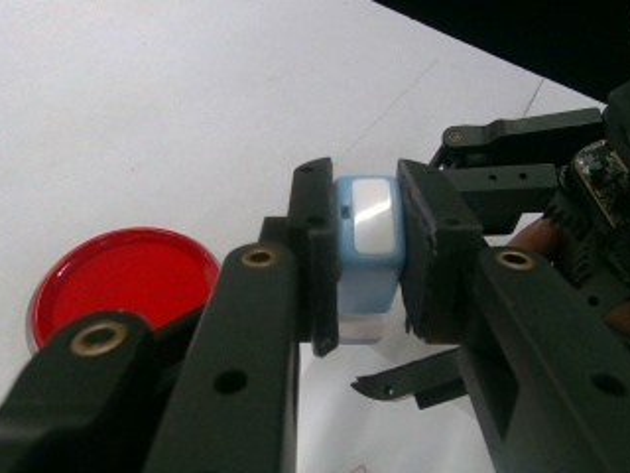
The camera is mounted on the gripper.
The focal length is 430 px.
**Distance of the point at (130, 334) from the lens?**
Around 6.3 cm.

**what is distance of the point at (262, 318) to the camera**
Around 6.5 cm.

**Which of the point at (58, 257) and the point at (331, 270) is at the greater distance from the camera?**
The point at (58, 257).

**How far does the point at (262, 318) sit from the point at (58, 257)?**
Around 18.3 cm.

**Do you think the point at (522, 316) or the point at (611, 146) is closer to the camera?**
The point at (522, 316).

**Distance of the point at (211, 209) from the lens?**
Around 24.0 cm.

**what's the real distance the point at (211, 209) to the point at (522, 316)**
Around 20.0 cm.

